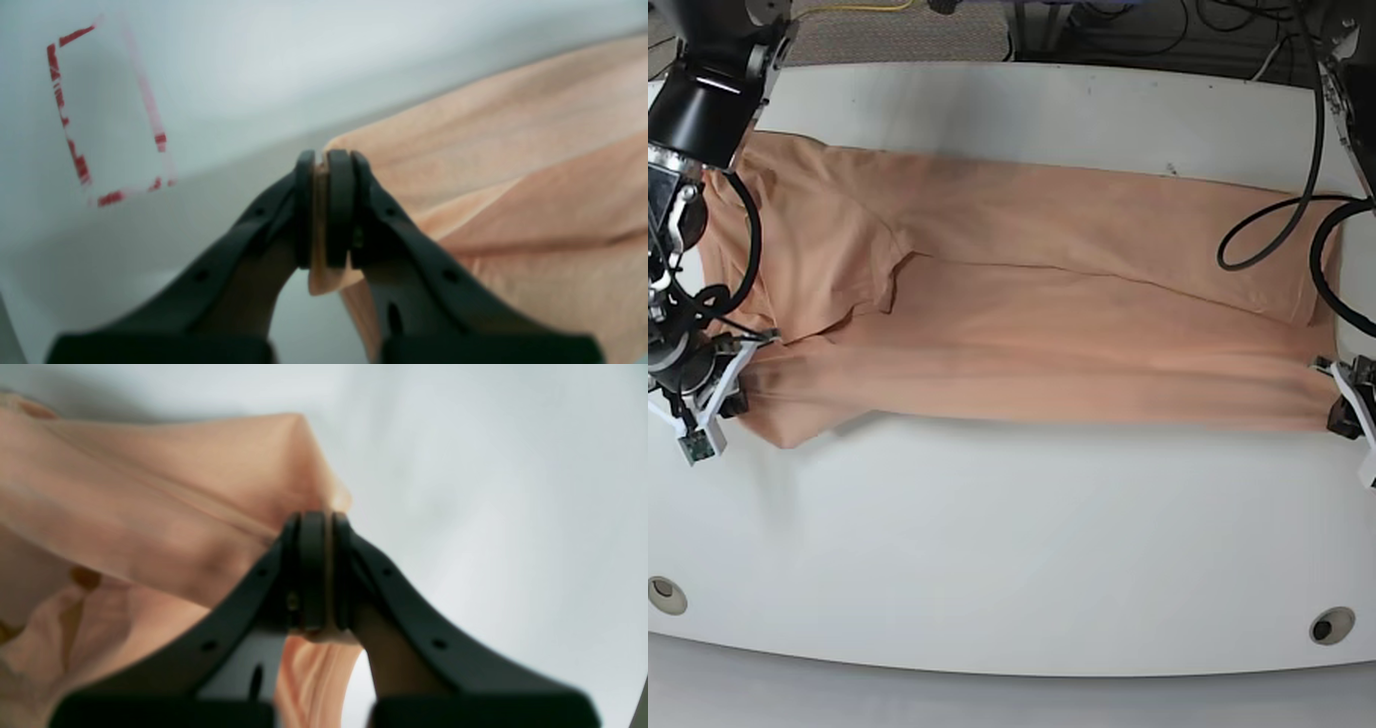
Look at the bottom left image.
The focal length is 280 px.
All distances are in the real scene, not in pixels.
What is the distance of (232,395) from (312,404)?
66 millimetres

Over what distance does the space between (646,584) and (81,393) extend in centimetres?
56.1

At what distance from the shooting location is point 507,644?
0.848 feet

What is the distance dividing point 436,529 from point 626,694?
27.4 cm

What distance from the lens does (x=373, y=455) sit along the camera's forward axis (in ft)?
0.807

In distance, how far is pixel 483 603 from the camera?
256 mm

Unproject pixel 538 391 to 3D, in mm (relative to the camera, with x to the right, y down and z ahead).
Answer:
(219, -159, 281)

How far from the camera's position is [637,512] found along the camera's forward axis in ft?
0.969

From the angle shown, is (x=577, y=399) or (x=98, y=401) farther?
(x=577, y=399)

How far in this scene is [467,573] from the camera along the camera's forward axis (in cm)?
25.4

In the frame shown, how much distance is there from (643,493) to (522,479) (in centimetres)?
16.0

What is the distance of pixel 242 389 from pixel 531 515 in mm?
291

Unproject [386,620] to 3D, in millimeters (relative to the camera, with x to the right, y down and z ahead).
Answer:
(16, 19, 71)

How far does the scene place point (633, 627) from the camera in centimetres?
28.6

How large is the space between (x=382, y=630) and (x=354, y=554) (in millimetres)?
29

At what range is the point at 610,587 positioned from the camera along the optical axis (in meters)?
0.283

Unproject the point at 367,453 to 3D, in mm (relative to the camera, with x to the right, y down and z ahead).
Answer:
(38, -82, 245)

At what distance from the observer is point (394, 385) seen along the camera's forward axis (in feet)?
0.830

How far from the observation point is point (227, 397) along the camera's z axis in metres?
0.226
